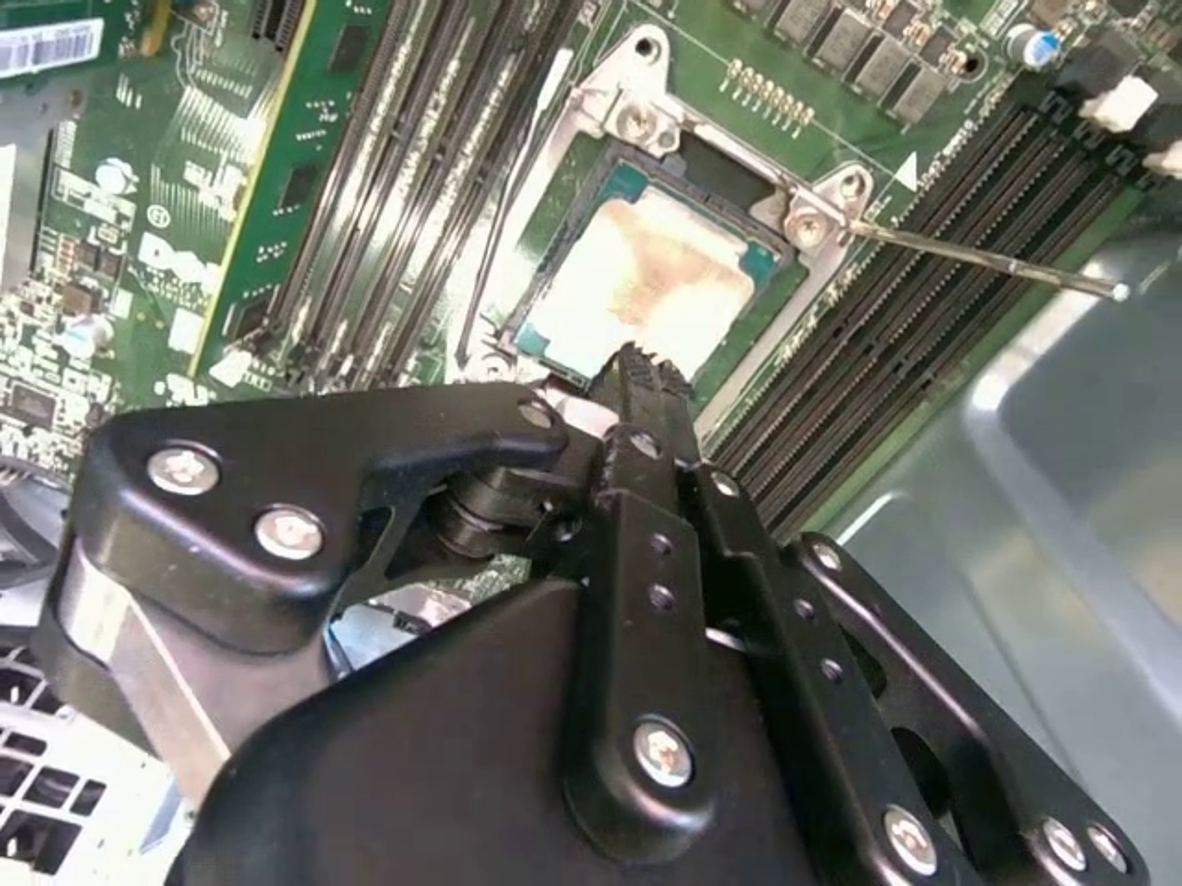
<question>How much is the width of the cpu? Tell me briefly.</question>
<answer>Around 4.4 centimetres across.</answer>
